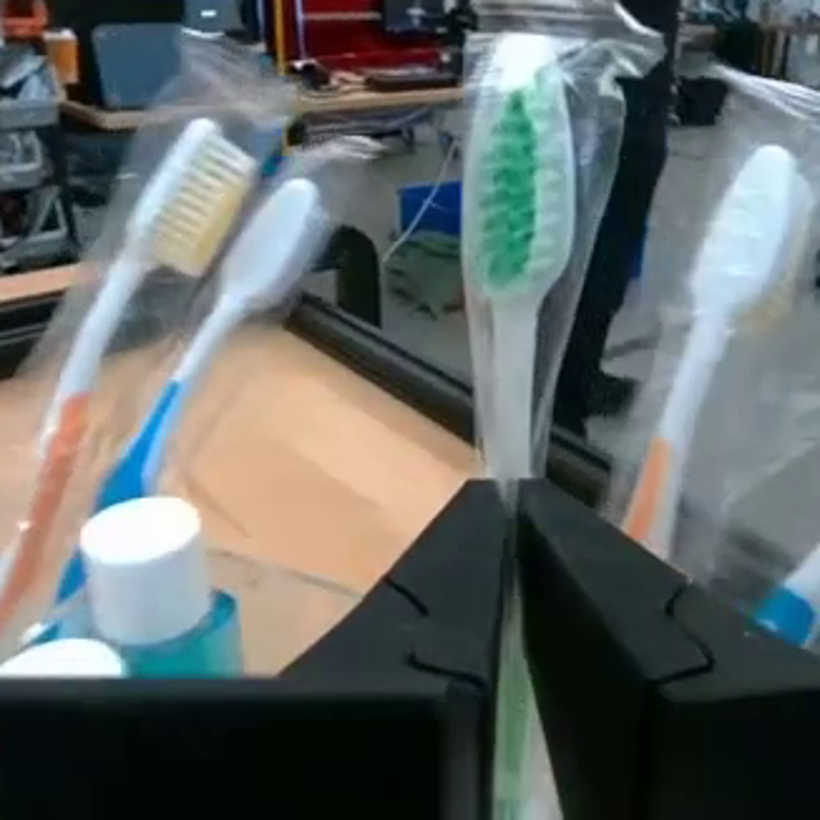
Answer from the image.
- the white cap seen at (x=139, y=534) width (real): 21 millimetres.
- depth reading for the white cap seen at (x=139, y=534): 156 millimetres.
